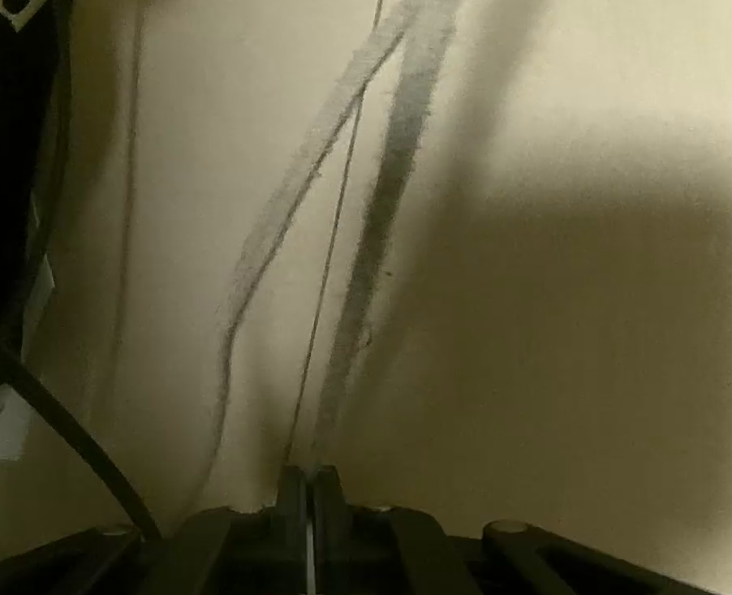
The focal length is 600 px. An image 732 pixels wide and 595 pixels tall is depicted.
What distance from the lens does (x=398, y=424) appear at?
0.14 metres

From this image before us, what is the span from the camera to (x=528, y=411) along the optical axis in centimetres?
12.4

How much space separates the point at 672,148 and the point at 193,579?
11.4cm

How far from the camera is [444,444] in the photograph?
0.437 feet

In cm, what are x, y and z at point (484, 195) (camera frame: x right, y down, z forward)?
(2.6, -2.2, 12.8)

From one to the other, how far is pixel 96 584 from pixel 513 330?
3.68 inches

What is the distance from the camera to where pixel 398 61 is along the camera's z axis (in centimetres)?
13.6

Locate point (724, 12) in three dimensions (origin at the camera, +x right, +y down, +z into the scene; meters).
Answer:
(0.077, -0.061, 0.101)

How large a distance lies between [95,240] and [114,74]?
0.06m

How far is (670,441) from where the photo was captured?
0.359 feet

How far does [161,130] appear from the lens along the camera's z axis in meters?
0.17

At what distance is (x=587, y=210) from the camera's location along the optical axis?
11.8 cm

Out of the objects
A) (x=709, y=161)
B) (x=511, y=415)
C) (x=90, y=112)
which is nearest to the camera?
(x=709, y=161)

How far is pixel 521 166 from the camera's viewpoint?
0.407ft

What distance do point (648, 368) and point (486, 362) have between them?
0.04m

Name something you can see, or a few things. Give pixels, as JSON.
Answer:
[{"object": "black cable", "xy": [53, 412]}]

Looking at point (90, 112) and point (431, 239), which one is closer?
point (431, 239)

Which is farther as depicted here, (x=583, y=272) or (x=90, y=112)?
(x=90, y=112)
